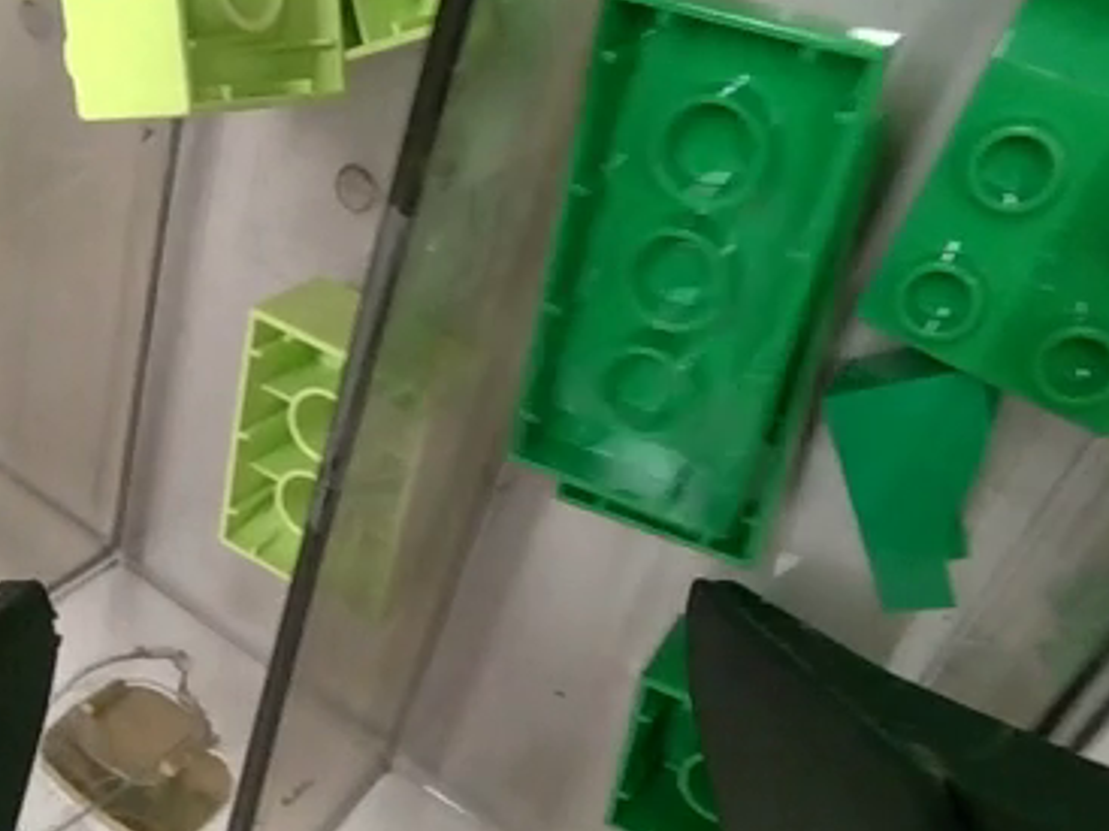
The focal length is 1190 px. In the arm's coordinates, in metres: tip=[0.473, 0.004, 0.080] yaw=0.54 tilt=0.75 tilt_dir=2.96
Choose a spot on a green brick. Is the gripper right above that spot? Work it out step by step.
Green brick: pixel (723, 143)
Spot straight below the gripper: (576, 455)
Offset right in the picture ≈ 0.027 m
Offset up in the picture ≈ 0.055 m
Picture right, in the arm's axes = (cos(yaw), sin(yaw)) = (cos(0.54), sin(0.54)) = (0.858, 0.514)
Picture up, in the arm's axes = (-sin(yaw), cos(yaw)) = (-0.514, 0.858)
Move = offset right · picture right + offset up · picture up = 0.027 · (0.858, 0.514) + 0.055 · (-0.514, 0.858) = (-0.005, 0.061) m
New position = tip + move = (0.473, 0.004) + (-0.005, 0.061) = (0.468, 0.065) m
Distance to move = √((-0.005)² + 0.061²) = 0.061 m
Lined up (within 0.02 m)? 0.061 ≥ 0.02, so no
